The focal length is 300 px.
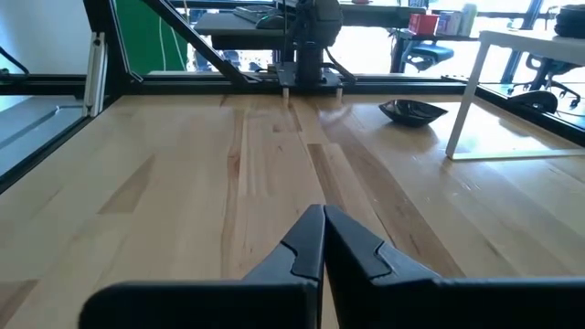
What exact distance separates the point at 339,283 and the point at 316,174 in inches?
10.29

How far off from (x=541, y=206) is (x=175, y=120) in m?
0.484

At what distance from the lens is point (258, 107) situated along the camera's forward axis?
522mm

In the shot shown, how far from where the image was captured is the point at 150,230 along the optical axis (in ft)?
0.822

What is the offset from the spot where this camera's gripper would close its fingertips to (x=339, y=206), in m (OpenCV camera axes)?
(0.030, 0.021, 0.182)

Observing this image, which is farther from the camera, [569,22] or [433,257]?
[569,22]

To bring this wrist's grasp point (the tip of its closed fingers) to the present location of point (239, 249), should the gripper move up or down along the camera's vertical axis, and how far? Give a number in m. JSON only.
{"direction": "down", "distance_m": 0.049}

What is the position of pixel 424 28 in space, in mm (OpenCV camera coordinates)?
(931, -1009, 2159)

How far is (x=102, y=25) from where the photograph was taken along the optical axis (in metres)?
0.494

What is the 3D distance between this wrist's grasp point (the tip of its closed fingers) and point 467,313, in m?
0.075

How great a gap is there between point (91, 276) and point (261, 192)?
155mm

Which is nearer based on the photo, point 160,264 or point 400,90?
point 160,264

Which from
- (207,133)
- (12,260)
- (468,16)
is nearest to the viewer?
(12,260)

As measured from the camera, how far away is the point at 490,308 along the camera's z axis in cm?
3.5

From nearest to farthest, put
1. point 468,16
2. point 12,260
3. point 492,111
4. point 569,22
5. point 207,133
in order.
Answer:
point 12,260 < point 569,22 < point 207,133 < point 492,111 < point 468,16

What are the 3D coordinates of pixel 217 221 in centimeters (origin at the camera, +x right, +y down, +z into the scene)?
(-7.2, 5.0, 26.4)

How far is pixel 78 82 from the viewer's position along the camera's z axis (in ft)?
1.770

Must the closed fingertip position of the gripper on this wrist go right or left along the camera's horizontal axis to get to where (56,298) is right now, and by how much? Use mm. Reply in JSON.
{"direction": "left", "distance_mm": 172}

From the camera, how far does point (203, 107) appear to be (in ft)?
1.676

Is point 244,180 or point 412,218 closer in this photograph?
point 412,218

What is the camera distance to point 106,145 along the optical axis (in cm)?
37.8

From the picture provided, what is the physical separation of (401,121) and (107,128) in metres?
0.446

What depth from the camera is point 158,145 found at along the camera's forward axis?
0.384m

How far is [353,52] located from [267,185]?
127.46 inches

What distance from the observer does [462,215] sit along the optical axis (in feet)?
0.940

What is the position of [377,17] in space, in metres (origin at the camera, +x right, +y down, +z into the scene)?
(0.274, -0.514, 1.020)

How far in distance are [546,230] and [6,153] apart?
1.906ft
